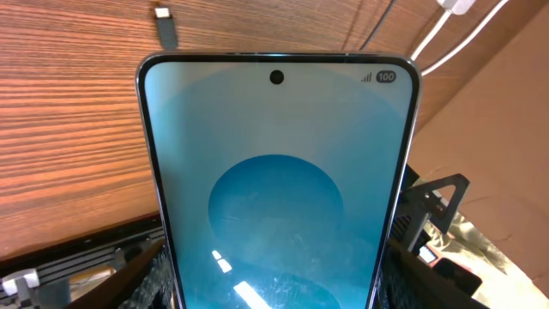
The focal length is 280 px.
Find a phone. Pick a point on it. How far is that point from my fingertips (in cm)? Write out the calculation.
Where the fingertips would meet: pixel (272, 253), depth ~ 9.5 cm
Phone: pixel (279, 128), depth ~ 7.4 cm
Ahead = object depth - fingertip depth = 7.4 - 9.5 = -2.1 cm
Right of the fingertips ~ 0.2 cm
Down from the fingertips ~ -4.1 cm
Total distance = sqrt(ahead**2 + right**2 + down**2) = sqrt((-2.1)**2 + 0.2**2 + (-4.1)**2) = 4.6 cm
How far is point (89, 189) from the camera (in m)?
0.275
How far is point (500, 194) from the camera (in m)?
0.676
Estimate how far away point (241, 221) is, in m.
0.086
